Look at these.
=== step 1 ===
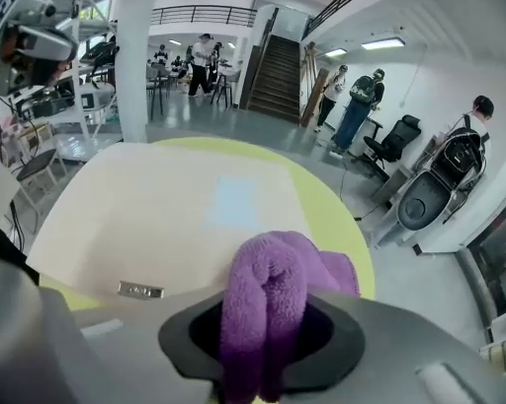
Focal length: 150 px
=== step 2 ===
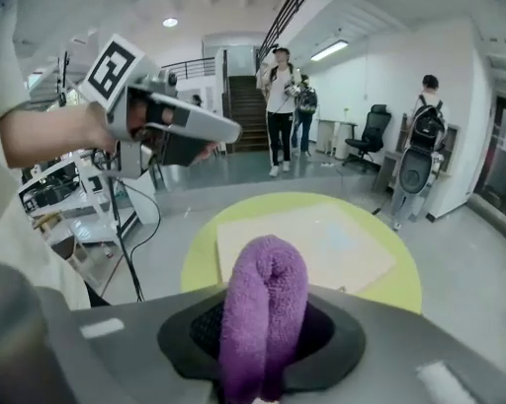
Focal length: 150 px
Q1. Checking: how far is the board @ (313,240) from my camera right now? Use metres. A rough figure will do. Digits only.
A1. 0.3

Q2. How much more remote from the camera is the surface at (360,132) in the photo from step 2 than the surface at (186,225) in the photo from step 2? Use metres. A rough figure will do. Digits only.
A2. 0.7

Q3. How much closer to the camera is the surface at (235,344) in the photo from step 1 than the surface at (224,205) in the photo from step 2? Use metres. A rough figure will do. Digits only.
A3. 1.8

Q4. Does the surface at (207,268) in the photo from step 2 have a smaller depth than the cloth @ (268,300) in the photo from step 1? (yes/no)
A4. no

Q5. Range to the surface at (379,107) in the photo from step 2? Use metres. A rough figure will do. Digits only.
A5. 1.7

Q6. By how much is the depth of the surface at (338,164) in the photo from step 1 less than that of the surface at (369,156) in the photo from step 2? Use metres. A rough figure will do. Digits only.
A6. 0.3

